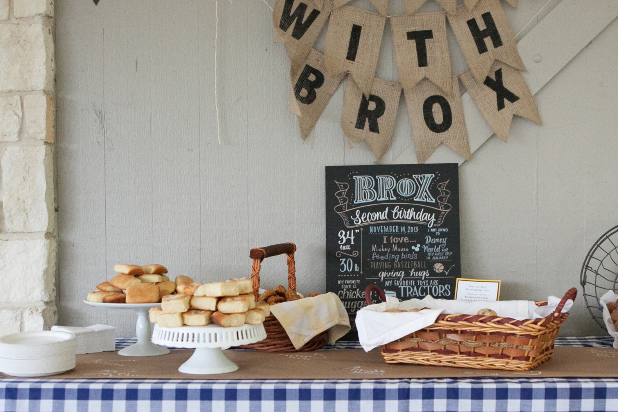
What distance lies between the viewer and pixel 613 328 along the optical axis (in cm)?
210

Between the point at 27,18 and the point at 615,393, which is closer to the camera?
the point at 615,393

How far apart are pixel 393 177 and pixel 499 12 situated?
0.66 meters

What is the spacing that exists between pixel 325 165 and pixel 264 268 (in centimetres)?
42

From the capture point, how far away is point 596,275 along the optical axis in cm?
242

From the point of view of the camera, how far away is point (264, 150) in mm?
2603

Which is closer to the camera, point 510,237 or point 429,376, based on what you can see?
point 429,376

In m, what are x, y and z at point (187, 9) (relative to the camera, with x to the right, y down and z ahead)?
(-0.41, -0.67, 2.65)

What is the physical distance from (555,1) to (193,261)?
5.03 ft

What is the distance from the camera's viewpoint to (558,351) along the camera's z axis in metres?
2.04

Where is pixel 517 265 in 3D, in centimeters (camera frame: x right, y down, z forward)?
(73, 21, 248)

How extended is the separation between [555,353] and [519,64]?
100 cm

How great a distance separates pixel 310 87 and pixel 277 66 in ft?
0.51

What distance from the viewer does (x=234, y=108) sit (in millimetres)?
2616

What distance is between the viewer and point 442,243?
2470 millimetres

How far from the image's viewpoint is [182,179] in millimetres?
2630

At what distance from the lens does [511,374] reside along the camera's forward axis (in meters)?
1.72

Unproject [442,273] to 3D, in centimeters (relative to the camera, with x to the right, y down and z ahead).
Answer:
(46, 23, 246)

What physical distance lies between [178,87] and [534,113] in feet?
4.02

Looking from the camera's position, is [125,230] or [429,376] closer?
[429,376]

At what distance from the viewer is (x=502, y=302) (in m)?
2.02
